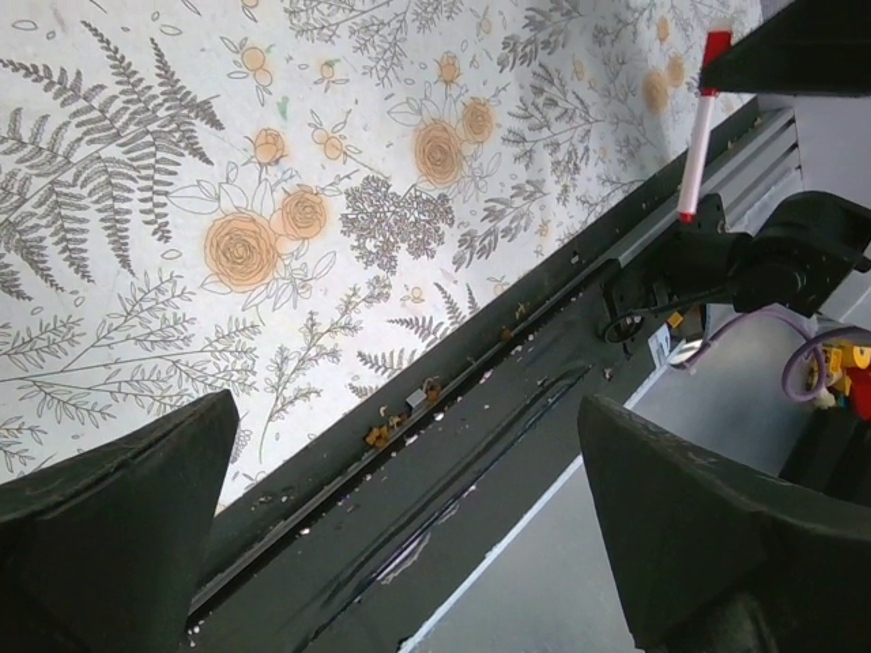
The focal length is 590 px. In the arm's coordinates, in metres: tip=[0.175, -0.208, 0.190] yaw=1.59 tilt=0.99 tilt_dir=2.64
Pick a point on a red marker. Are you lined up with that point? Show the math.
Red marker: pixel (720, 34)
Where the gripper would land if lowered straight down: (190, 352)
Error right in the picture ≈ 0.248 m
Error up in the picture ≈ 0.175 m
Picture right, in the arm's axes = (cos(yaw), sin(yaw)) = (cos(1.59), sin(1.59)) = (-0.019, 1.000)
Picture up, in the arm's axes = (-sin(yaw), cos(yaw)) = (-1.000, -0.019)
Move = error right × picture right + error up × picture up = 0.248 × (-0.019, 1.000) + 0.175 × (-1.000, -0.019) = (-0.180, 0.245) m
Goal = tip + move = (0.175, -0.208) + (-0.180, 0.245) = (-0.005, 0.037) m
Distance to move = √((-0.180)² + 0.245²) = 0.304 m
Lined up (within 0.02 m)? 0.304 ≥ 0.02, so no
